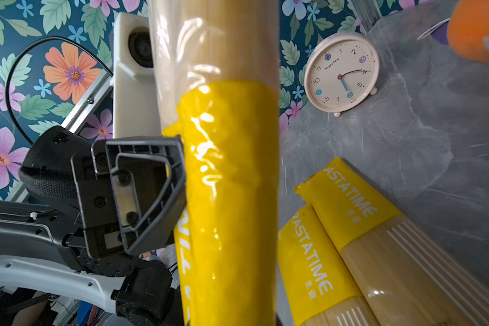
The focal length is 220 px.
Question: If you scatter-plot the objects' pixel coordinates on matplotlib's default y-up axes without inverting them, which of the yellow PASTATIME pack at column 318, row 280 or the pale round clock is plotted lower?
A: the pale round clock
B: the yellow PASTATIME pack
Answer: A

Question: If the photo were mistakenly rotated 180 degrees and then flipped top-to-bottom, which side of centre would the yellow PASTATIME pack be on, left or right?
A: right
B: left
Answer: B

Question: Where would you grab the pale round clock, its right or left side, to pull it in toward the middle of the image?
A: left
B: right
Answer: A

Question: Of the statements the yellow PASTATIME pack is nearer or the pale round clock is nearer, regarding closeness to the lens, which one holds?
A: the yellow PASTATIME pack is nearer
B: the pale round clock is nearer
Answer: A

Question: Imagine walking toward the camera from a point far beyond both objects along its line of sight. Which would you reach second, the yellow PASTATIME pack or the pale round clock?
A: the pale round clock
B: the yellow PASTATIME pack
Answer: B

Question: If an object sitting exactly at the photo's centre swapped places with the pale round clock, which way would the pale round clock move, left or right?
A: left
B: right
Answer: A

